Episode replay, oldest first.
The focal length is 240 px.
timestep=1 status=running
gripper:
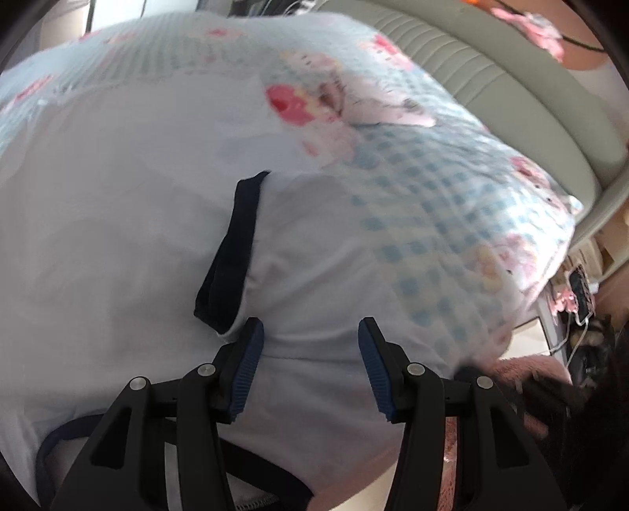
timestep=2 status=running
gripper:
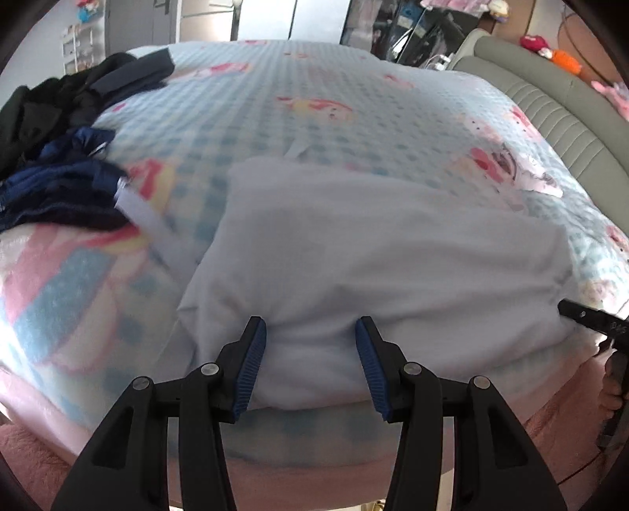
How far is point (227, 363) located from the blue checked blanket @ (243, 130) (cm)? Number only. 24.3
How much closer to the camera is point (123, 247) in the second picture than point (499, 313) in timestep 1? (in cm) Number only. 8.8
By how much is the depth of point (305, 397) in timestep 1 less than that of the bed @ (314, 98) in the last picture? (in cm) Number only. 23.8
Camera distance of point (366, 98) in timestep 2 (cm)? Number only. 40.7
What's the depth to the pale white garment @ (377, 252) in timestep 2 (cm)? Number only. 13.1
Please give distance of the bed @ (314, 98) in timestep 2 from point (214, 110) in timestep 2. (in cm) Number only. 17.3
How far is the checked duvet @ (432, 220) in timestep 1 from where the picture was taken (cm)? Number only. 24.0
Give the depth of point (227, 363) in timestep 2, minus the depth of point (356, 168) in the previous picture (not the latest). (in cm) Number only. -16.0
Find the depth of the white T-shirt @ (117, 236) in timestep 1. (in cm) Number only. 11.0
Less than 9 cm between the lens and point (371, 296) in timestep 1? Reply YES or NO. NO
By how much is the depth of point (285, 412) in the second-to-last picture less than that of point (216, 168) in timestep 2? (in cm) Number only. 8.1
